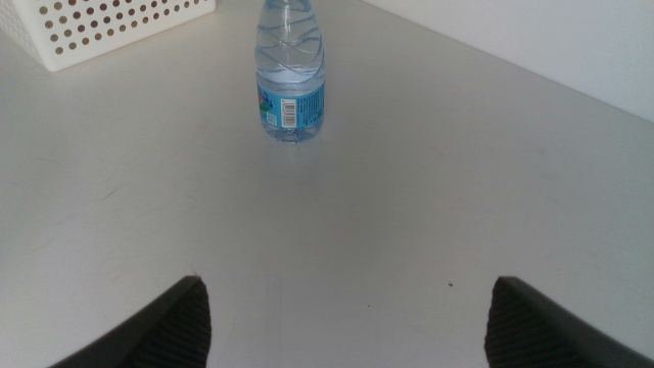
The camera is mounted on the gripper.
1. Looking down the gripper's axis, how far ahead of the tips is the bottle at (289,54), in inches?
Approximately 12.4 in.
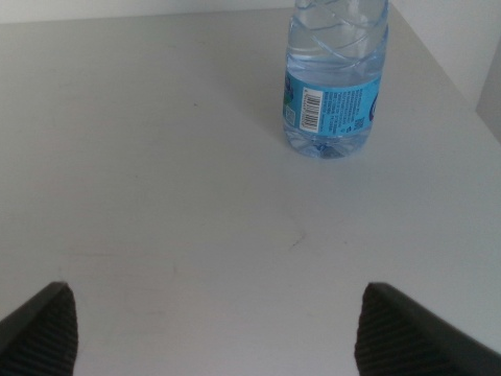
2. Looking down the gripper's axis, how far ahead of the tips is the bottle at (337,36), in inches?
Approximately 8.4 in.
